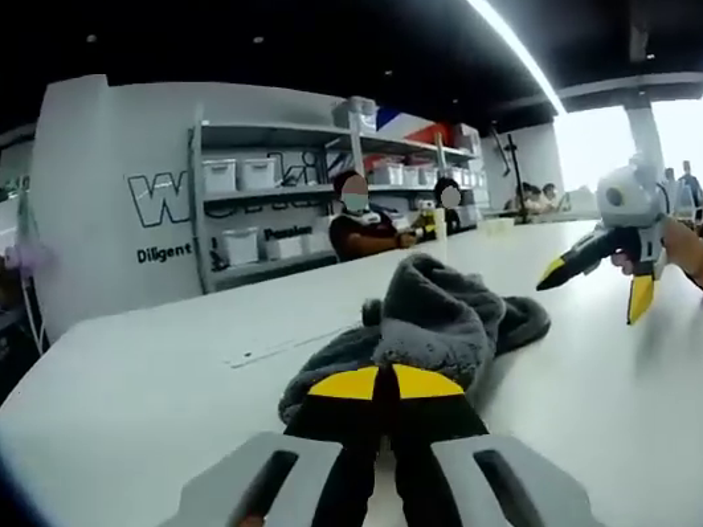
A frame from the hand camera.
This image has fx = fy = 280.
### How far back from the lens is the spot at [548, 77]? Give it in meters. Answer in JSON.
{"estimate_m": 2.94}

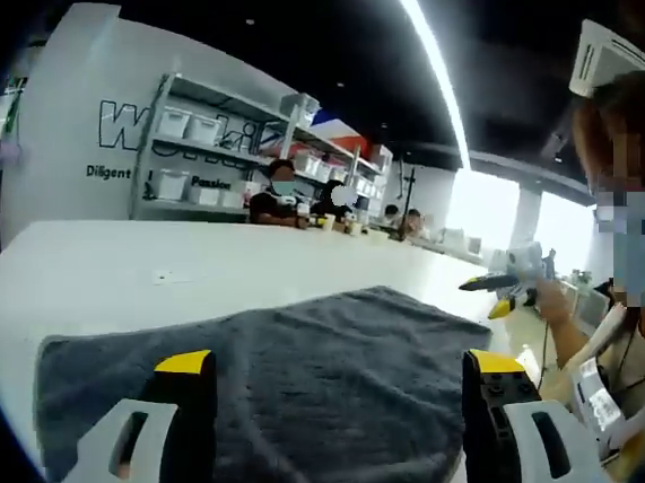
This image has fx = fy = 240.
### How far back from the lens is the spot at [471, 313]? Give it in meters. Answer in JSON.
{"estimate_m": 0.52}

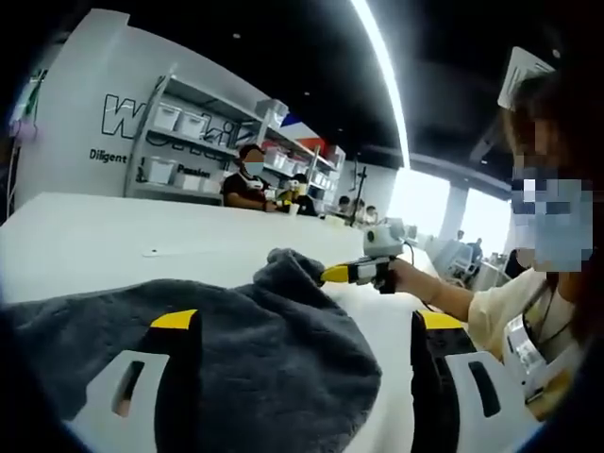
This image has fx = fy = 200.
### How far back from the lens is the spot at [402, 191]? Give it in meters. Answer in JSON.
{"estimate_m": 5.67}

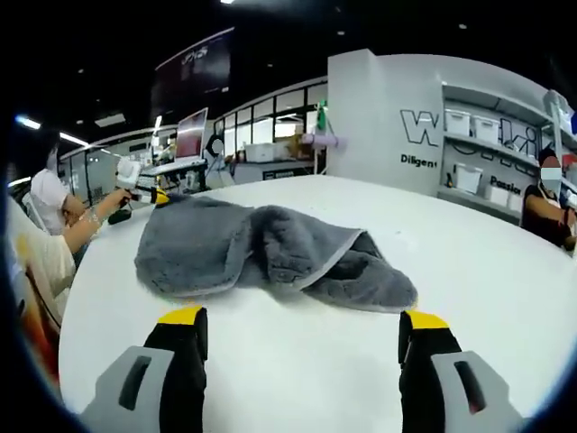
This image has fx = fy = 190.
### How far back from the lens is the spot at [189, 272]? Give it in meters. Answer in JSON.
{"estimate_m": 0.19}

